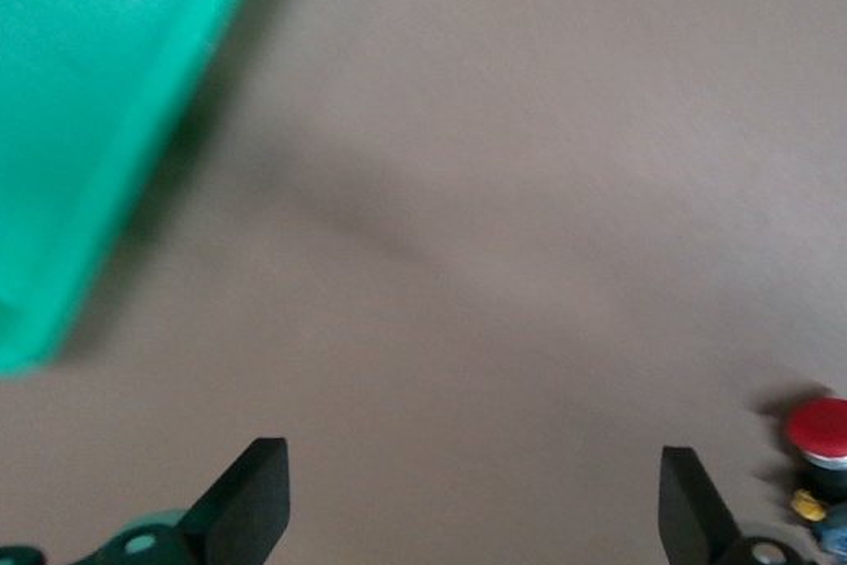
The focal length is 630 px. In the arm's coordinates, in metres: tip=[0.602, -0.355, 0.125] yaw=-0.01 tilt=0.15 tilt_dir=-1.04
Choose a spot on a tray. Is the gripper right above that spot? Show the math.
Tray: pixel (103, 88)
Spot straight below the gripper: (469, 316)
Gap right in the image ≈ -0.146 m
Gap up in the image ≈ 0.106 m
Image right, in the arm's axes = (cos(yaw), sin(yaw)) = (cos(-0.01), sin(-0.01)) = (1.000, -0.010)
Image up, in the arm's axes = (-sin(yaw), cos(yaw)) = (0.010, 1.000)
Move = gap right · image right + gap up · image up = -0.146 · (1.000, -0.010) + 0.106 · (0.010, 1.000) = (-0.145, 0.107) m
Target = tip + move = (0.602, -0.355) + (-0.145, 0.107) = (0.457, -0.248) m
Length of the move = √((-0.145)² + 0.107²) = 0.180 m
Lined up (within 0.02 m)? 0.180 ≥ 0.02, so no
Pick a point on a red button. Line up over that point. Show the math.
Red button: pixel (834, 473)
Spot straight below the gripper: (469, 316)
Gap right in the image ≈ 0.168 m
Gap up in the image ≈ -0.077 m
Image right, in the arm's axes = (cos(yaw), sin(yaw)) = (cos(-0.01), sin(-0.01)) = (1.000, -0.010)
Image up, in the arm's axes = (-sin(yaw), cos(yaw)) = (0.010, 1.000)
Move = gap right · image right + gap up · image up = 0.168 · (1.000, -0.010) + (-0.077) · (0.010, 1.000) = (0.167, -0.079) m
Target = tip + move = (0.602, -0.355) + (0.167, -0.079) = (0.769, -0.434) m
Length of the move = √(0.167² + (-0.079)²) = 0.185 m
Lined up to begin with (within 0.02 m)? 0.185 ≥ 0.02, so no
